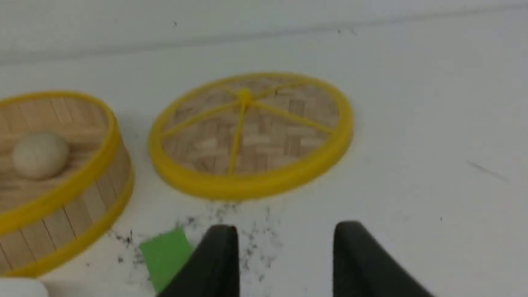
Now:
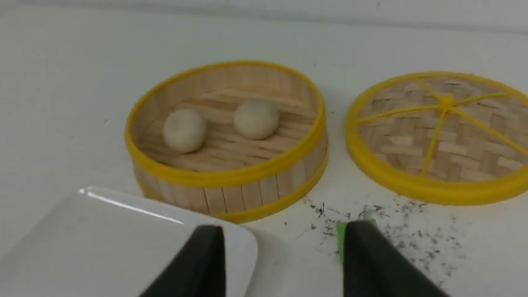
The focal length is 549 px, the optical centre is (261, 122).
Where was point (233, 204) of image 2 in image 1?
[18, 256]
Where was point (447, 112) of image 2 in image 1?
[247, 106]
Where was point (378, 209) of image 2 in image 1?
[191, 221]
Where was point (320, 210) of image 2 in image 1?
[127, 239]
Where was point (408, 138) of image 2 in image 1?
[212, 140]
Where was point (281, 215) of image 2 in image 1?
[82, 255]
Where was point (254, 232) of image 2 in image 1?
[46, 282]
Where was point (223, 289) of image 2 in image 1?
on the gripper
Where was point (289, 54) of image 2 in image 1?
[88, 90]
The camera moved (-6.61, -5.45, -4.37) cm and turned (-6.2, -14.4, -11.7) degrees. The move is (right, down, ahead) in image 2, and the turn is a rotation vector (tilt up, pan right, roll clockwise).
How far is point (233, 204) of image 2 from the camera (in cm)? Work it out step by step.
In image 1: (18, 256)
Lens distortion: small
Corrected for the turn = (18, 256) rotated by (6.2, 14.4, 11.7) degrees = (157, 153)
Parallax in x = 157 - 233 = -76 px
Pixels from centre = 157 - 261 = -104 px
Depth = (focal length * move right - pixels from centre * move ahead) / parallax = (549 * (-6.61) - (-104) * (-4.37)) / (-76) = (-3628.89 - 454.48) / (-76) = -4083.37 / (-76) = 53.7 cm
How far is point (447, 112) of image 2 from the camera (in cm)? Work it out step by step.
In image 1: (247, 106)
Lens distortion: small
Corrected for the turn = (247, 106) rotated by (6.2, 14.4, 11.7) degrees = (397, 57)
Parallax in y = 57 - 112 = -55 px
Pixels from centre = 57 - 122 = -65 px
Depth = (focal length * move down - pixels from centre * move ahead) / parallax = (549 * (-5.45) - (-65) * (-4.37)) / (-55) = (-2992.05 - 284.05) / (-55) = -3276.1 / (-55) = 59.6 cm
